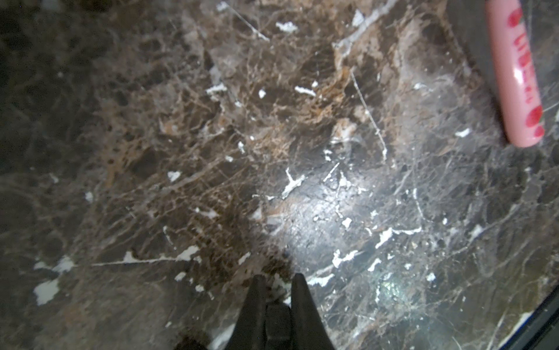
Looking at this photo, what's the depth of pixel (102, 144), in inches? 3.1 in
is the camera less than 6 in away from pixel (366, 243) yes
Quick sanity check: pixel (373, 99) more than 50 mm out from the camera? yes
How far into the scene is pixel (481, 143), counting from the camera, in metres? 0.117 m
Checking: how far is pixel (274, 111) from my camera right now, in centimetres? 9.2 cm
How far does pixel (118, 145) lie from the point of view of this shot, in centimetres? 8.1 cm
